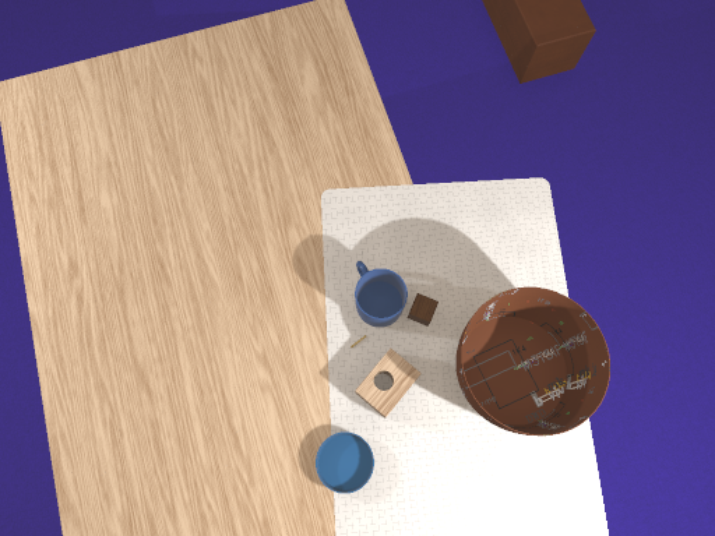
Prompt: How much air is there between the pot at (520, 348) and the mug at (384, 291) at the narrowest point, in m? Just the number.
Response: 0.096

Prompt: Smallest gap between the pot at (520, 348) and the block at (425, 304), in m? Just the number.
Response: 0.054

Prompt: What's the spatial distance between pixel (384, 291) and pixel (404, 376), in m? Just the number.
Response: 0.150

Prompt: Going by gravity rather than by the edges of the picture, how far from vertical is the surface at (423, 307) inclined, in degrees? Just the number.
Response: 90

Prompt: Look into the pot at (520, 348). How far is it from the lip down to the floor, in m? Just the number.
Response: 0.127

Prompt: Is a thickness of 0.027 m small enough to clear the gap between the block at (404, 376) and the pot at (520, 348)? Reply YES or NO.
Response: YES

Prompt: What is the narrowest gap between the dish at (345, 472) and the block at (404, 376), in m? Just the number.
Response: 0.045

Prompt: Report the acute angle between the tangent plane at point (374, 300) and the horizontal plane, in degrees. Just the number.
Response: 0

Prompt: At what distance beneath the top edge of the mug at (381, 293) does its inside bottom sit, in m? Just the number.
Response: 0.064

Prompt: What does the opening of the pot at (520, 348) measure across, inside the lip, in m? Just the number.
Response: 0.204

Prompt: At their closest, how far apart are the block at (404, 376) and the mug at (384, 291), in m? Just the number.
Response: 0.040

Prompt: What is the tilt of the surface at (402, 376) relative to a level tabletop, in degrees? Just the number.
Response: 0

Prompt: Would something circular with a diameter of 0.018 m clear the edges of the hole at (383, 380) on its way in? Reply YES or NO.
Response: YES

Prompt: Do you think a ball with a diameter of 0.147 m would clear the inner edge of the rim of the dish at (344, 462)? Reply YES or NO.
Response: NO

